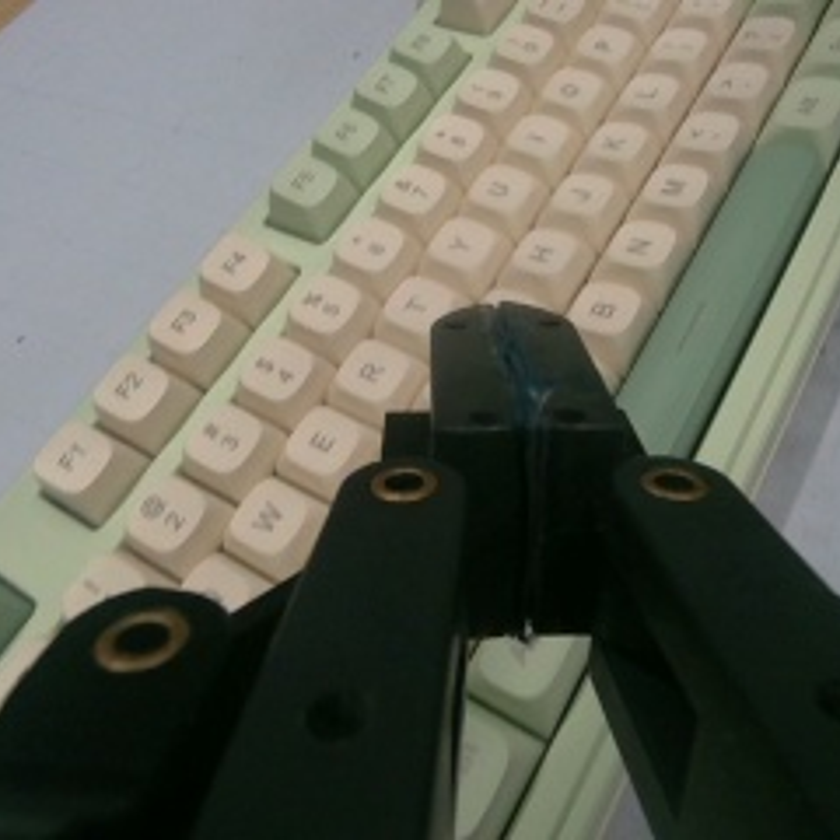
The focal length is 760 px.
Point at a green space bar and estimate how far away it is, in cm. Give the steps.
Location: (705, 327)
Edge pixels: (684, 271), (762, 310)
Size in pixels = √((762 - 684)² + (310 - 271)²) = 87 px
Real size ≈ 1.8 cm
Depth = focal length × real size / size in pixels = 760 × 1.8 / 87 = 15.7 cm
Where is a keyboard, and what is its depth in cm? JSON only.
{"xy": [610, 162], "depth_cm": 18.1}
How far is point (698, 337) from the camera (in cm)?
15.2
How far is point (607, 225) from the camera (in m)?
0.174
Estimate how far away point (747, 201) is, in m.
0.168
